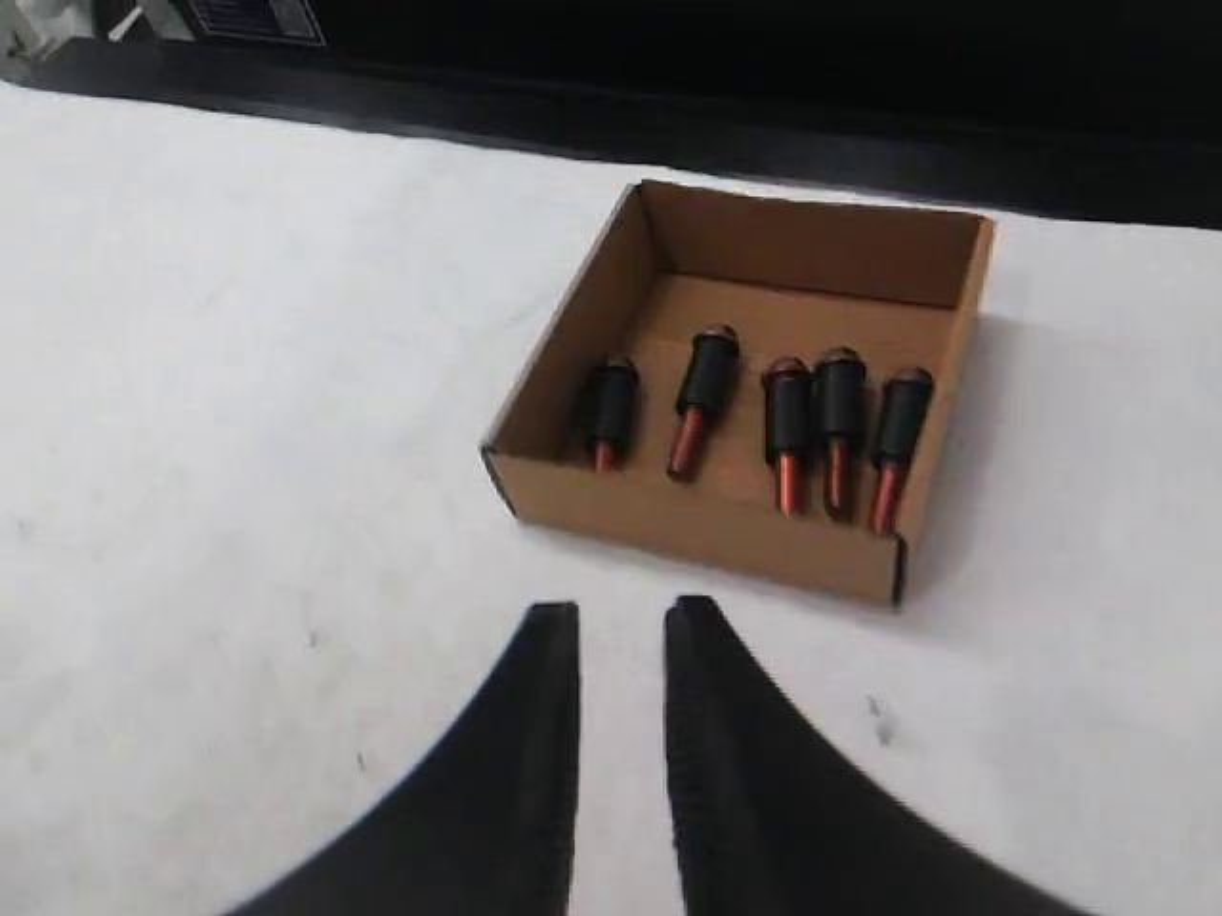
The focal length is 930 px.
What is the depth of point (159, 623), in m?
0.367
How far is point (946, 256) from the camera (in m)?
0.378
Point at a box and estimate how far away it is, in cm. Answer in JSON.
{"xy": [686, 518], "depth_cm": 32.0}
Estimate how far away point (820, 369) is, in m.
0.373
